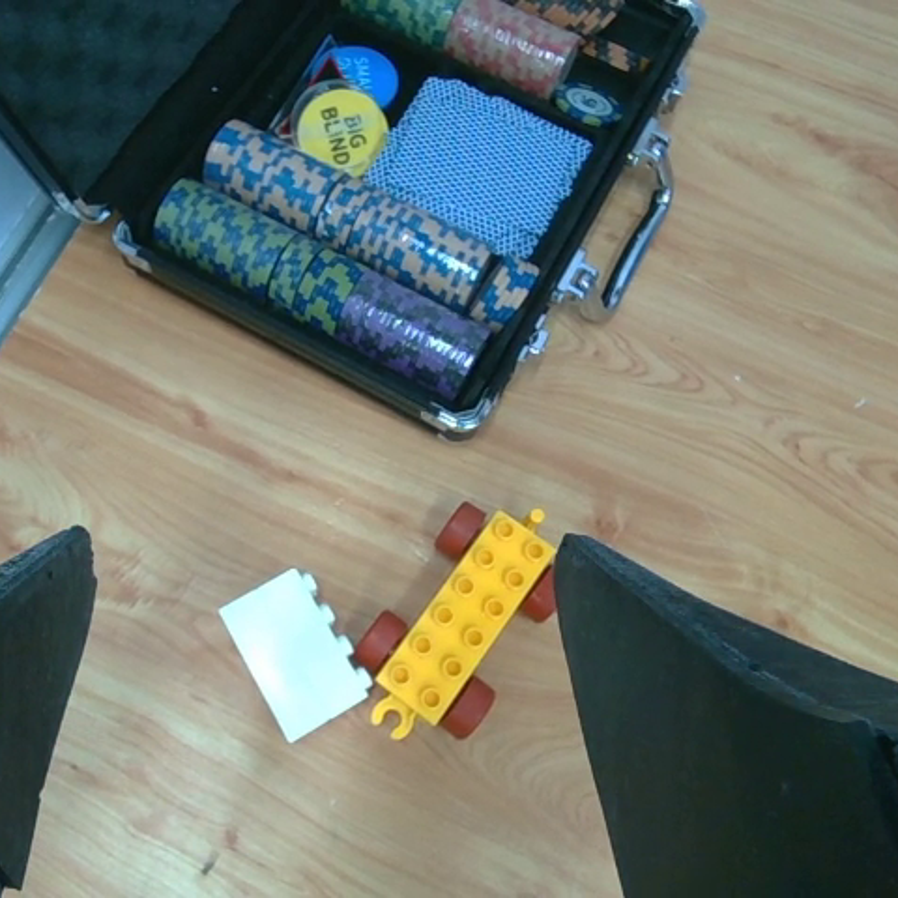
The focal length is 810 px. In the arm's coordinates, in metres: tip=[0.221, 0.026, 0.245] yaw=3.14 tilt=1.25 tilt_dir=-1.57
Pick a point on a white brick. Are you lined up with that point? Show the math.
White brick: pixel (294, 655)
Where the gripper would land, going straight down: (326, 670)
Gap right in the picture: about -0.014 m
Gap up in the picture: about 0.006 m
Picture right, in the arm's axes = (cos(yaw), sin(yaw)) = (cos(3.14), sin(3.14)) = (-1.000, 0.002)
Picture up, in the arm's axes = (-sin(yaw), cos(yaw)) = (-0.002, -1.000)
Move = gap right * picture right + gap up * picture up = -0.014 * (-1.000, 0.002) + 0.006 * (-0.002, -1.000) = (0.014, -0.006) m
New position = tip + move = (0.221, 0.026) + (0.014, -0.006) = (0.235, 0.020) m
Length of the move = sqrt(0.014^2 + (-0.006)^2) = 0.015 m
Lined up (within 0.02 m)? 0.015 < 0.02, so yes
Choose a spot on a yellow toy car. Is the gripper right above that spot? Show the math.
Yellow toy car: pixel (459, 623)
Where the gripper would land, going straight down: (326, 670)
Gap right in the picture: about 0.058 m
Gap up in the picture: about 0.021 m
Picture right, in the arm's axes = (cos(yaw), sin(yaw)) = (cos(3.14), sin(3.14)) = (-1.000, 0.002)
Picture up, in the arm's axes = (-sin(yaw), cos(yaw)) = (-0.002, -1.000)
Move = gap right * picture right + gap up * picture up = 0.058 * (-1.000, 0.002) + 0.021 * (-0.002, -1.000) = (-0.058, -0.021) m
New position = tip + move = (0.221, 0.026) + (-0.058, -0.021) = (0.163, 0.005) m
Length of the move = sqrt((-0.058)^2 + (-0.021)^2) = 0.062 m
Lined up (within 0.02 m)? 0.062 >= 0.02, so no
